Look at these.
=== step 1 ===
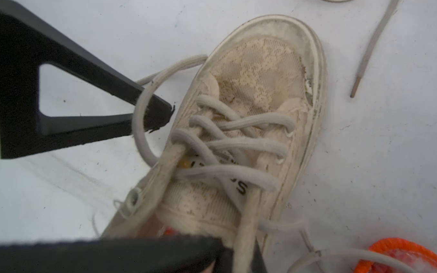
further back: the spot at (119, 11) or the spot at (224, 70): The spot at (119, 11).
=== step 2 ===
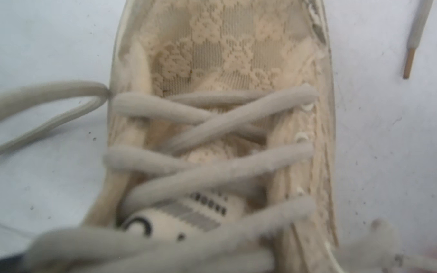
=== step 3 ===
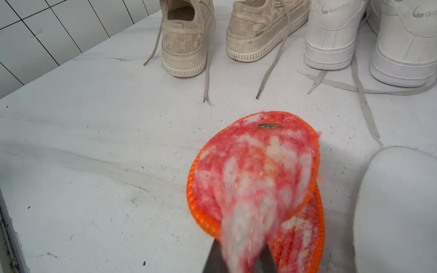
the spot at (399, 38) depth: 24 centimetres.
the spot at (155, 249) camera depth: 23 centimetres.
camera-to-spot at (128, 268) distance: 22 centimetres.
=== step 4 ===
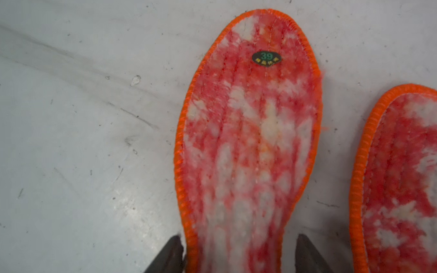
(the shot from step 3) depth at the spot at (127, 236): 24 centimetres.
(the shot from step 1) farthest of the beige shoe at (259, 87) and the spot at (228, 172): The beige shoe at (259, 87).
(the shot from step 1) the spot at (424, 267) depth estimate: 12 centimetres.
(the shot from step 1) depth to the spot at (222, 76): 14 centimetres.
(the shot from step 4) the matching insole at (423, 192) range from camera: 11 centimetres.
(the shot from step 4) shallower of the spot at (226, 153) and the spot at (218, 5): The spot at (226, 153).
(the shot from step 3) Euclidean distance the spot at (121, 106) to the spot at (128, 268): 25 centimetres.
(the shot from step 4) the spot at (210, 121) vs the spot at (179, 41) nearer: The spot at (210, 121).
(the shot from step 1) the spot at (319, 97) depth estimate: 12 centimetres.
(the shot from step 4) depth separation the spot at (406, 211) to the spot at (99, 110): 5 centimetres.
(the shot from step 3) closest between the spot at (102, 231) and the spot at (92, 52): The spot at (102, 231).
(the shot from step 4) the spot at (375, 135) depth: 12 centimetres.
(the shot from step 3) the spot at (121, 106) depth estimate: 39 centimetres.
